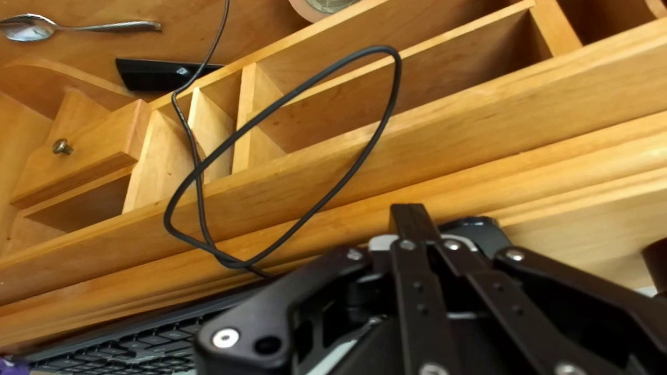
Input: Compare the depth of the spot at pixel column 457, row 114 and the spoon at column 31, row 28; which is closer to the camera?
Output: The spot at pixel column 457, row 114
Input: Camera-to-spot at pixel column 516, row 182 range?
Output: 0.191 metres
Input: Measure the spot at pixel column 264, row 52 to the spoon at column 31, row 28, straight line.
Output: 0.366 metres
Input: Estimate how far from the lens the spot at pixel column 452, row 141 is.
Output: 0.214 metres
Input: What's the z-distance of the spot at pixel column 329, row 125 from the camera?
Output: 0.390 metres
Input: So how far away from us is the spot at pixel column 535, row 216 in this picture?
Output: 0.193 metres
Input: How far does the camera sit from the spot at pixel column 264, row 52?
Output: 0.418 metres
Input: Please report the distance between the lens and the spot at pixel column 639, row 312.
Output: 0.094 metres
